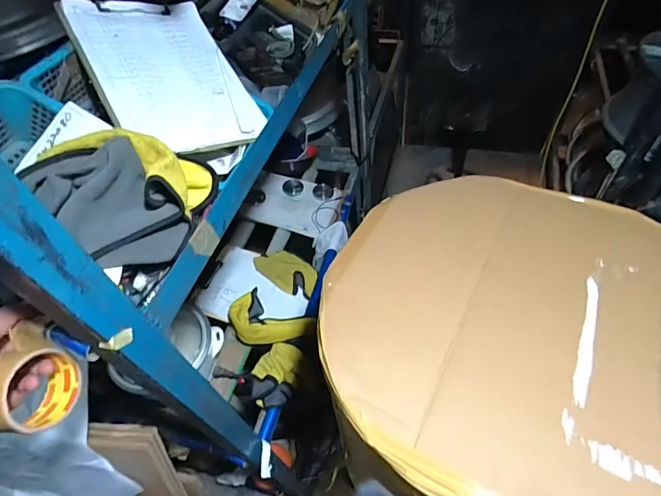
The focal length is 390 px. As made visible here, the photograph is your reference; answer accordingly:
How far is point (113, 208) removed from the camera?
464mm

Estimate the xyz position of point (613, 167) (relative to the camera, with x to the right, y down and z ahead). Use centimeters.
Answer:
(90.3, -25.7, 123.8)

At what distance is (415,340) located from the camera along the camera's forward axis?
1.684 feet

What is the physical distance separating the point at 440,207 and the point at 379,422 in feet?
1.171

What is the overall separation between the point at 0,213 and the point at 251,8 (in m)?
0.802

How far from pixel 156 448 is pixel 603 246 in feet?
2.676

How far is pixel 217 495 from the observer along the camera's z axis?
4.648 feet

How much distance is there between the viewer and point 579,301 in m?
0.515

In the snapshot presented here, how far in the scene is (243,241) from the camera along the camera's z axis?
1279 mm

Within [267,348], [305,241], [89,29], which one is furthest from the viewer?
[305,241]

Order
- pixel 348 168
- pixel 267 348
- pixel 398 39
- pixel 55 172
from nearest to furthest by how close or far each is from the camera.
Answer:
pixel 55 172
pixel 267 348
pixel 348 168
pixel 398 39

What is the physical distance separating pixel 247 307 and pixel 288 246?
12.99 inches

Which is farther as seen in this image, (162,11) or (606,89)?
(606,89)

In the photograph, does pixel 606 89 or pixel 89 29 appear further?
pixel 606 89

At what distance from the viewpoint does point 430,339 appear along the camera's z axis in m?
0.514

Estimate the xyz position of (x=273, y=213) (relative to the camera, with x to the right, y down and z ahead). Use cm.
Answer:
(-19.1, -11.7, 132.4)

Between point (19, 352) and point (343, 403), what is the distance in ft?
1.175

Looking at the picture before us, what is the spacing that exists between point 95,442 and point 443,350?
0.638 meters

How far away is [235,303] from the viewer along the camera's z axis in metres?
1.017

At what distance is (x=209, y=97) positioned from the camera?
63.6 cm

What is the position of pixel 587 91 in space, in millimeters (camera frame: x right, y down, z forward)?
(1400, -852, 2115)

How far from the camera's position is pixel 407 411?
17.23 inches

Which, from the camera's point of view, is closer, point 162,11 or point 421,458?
point 421,458
